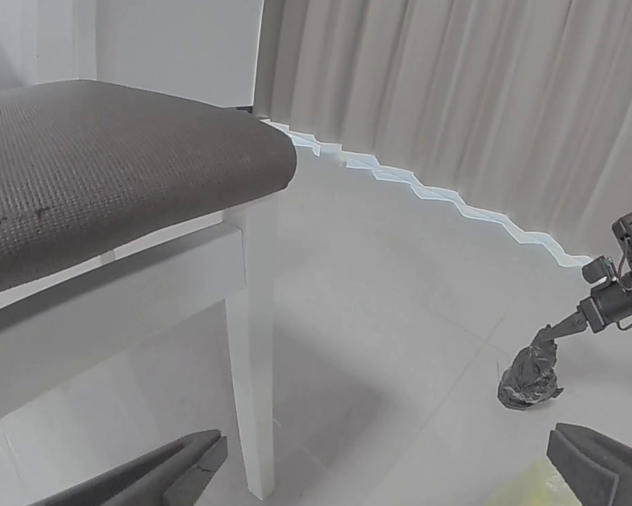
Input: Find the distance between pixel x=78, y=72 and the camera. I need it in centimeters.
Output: I'd say 37.3 cm.
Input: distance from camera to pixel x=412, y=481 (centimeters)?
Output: Roughly 44.0 cm from the viewpoint.
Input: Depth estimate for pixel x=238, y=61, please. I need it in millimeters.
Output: Maybe 1878 mm.
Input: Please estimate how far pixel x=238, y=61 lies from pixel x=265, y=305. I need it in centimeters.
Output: Just about 202.4 cm.
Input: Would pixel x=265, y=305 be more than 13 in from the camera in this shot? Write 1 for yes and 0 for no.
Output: 0
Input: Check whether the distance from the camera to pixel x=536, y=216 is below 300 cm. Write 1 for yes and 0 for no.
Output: 1
